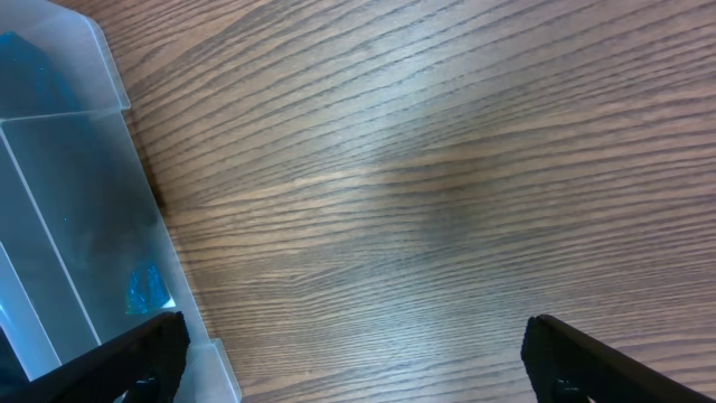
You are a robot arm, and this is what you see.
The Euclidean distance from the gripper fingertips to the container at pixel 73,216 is 22.8cm.
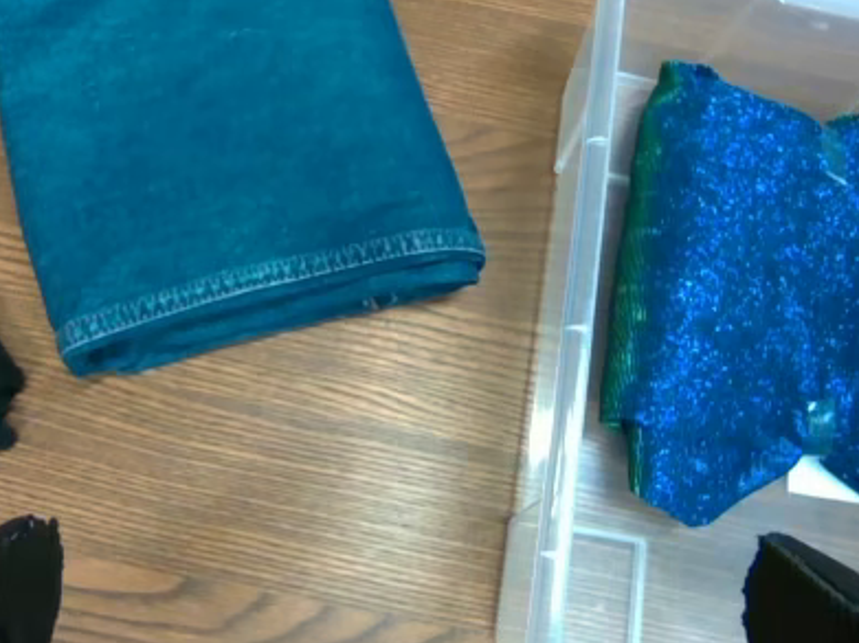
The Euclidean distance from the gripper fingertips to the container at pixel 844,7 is 40.5cm.
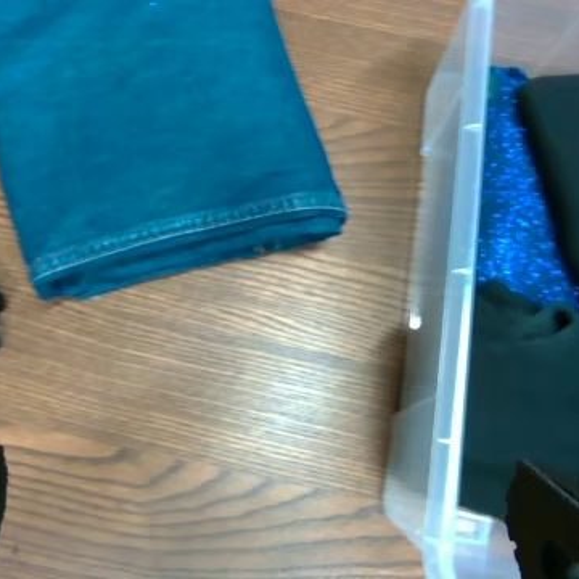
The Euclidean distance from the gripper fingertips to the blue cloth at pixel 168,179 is 26.8cm.
